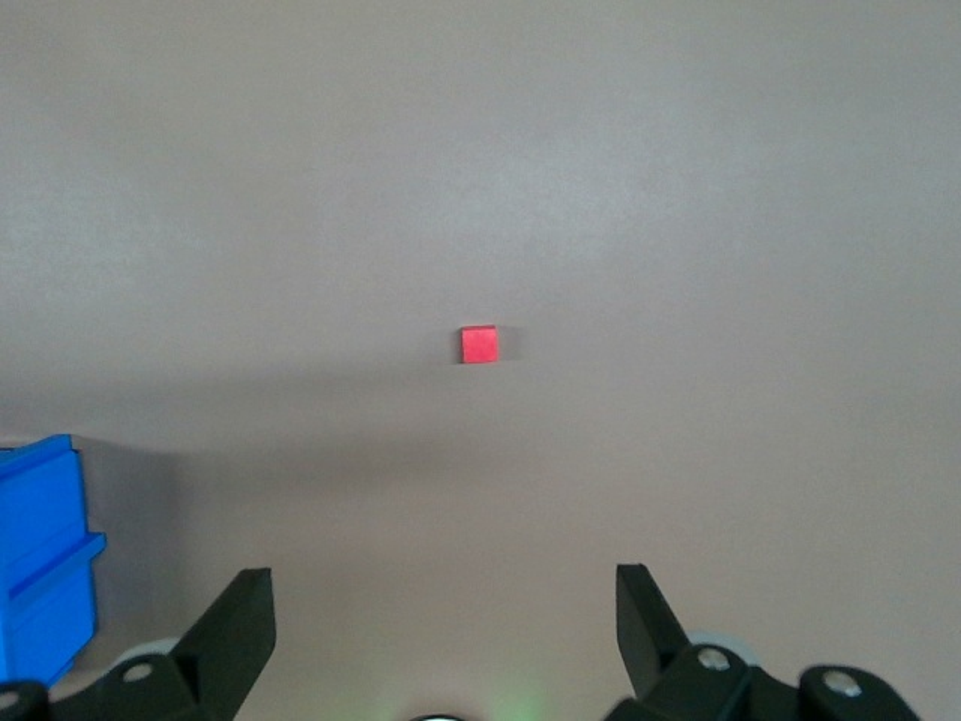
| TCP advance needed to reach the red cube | 0.440 metres. |
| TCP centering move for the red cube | Right by 0.009 metres, up by 0.034 metres. |
